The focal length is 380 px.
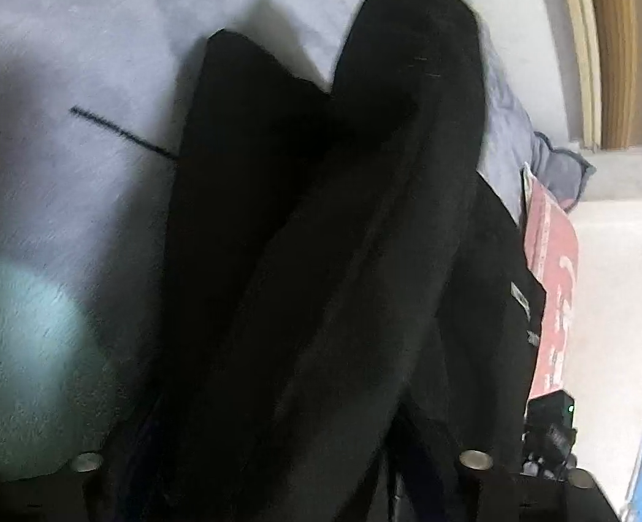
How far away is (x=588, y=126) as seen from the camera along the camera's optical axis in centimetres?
81.2

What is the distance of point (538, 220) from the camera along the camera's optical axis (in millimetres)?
812

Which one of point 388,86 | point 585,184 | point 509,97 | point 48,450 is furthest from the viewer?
point 585,184

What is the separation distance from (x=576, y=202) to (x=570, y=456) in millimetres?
808

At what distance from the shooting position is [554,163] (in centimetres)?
90.2

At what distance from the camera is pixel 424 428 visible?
0.087 m

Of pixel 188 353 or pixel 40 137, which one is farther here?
pixel 188 353

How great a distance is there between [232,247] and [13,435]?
0.081 meters

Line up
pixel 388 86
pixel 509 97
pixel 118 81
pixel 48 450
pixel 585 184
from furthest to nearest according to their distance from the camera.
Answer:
pixel 585 184
pixel 509 97
pixel 388 86
pixel 118 81
pixel 48 450

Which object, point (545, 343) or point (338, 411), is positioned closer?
point (338, 411)

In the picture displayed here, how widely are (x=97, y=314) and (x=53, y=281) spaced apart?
0.015 meters

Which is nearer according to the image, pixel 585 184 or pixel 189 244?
pixel 189 244

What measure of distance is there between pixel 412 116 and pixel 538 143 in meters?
1.052

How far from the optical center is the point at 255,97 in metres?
0.123

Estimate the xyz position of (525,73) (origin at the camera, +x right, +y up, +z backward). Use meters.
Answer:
(0.515, 0.468, -0.759)

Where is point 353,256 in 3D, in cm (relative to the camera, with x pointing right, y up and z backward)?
(0.7, 0.1, -8.4)

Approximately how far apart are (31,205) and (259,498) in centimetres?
8.4

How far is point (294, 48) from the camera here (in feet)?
0.512

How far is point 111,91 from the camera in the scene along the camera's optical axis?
0.284 ft

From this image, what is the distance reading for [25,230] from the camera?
0.068 m

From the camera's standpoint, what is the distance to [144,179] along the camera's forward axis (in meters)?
0.098

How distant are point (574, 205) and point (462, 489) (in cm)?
114.0

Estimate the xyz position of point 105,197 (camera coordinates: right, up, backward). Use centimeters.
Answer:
(-5.6, 1.7, -8.7)
